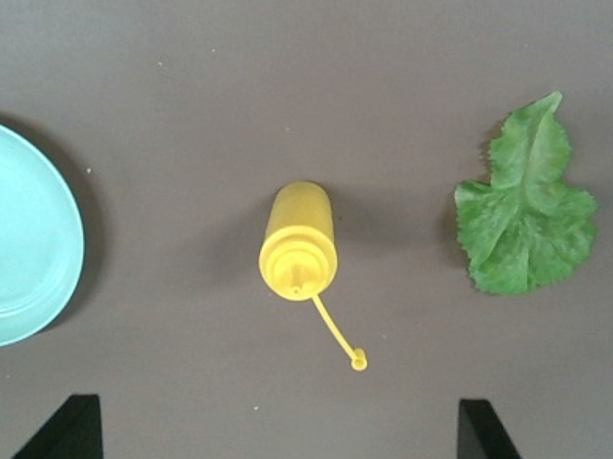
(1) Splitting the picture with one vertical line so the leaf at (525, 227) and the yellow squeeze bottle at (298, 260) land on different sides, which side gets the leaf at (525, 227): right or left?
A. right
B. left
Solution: A
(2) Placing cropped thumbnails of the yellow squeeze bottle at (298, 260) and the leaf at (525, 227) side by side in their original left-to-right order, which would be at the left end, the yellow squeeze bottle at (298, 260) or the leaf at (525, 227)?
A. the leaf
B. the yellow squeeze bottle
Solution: B
